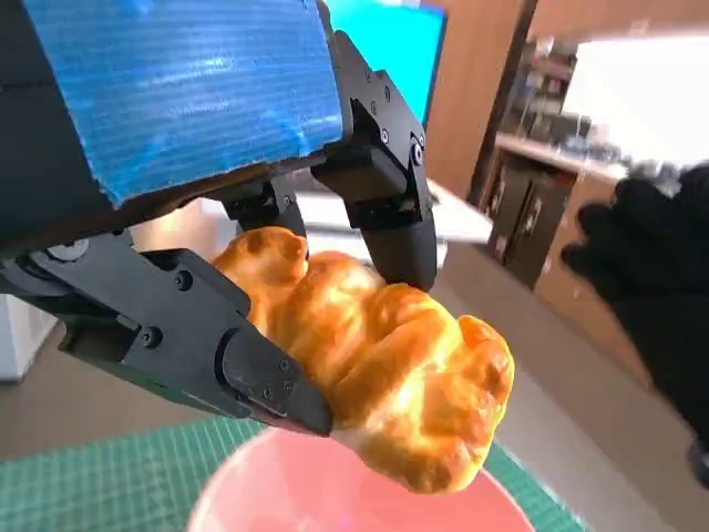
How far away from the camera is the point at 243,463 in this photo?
0.851 ft

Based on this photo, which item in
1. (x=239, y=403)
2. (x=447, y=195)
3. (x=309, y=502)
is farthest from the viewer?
(x=447, y=195)

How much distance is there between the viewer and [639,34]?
90.52 inches

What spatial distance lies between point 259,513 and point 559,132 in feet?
10.600

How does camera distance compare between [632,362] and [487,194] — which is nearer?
[632,362]

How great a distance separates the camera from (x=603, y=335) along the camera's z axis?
2288 mm

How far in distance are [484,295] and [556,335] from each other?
1.567 ft

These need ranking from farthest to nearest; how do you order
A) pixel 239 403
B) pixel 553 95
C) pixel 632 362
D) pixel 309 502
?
pixel 553 95, pixel 632 362, pixel 309 502, pixel 239 403

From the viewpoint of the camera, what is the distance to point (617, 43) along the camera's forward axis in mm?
2567

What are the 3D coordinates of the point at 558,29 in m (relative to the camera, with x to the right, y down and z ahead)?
(1.306, -1.521, 2.731)

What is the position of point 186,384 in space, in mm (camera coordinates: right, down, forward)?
(-35, 24, 91)

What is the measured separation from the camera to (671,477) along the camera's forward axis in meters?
1.454

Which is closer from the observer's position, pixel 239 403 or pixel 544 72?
pixel 239 403

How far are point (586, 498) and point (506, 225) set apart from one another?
7.031ft

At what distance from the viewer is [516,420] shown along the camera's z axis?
1.602 meters

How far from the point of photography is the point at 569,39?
2.725 meters

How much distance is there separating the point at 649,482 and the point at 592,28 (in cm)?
239.8

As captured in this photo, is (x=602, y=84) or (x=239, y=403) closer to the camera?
(x=239, y=403)

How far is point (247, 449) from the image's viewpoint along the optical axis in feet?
0.871

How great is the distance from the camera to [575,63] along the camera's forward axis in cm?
285.7

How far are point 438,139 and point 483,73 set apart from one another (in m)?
0.568

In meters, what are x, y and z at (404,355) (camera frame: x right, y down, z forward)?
(0.016, 0.027, 0.138)

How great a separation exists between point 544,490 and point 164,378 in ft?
1.390
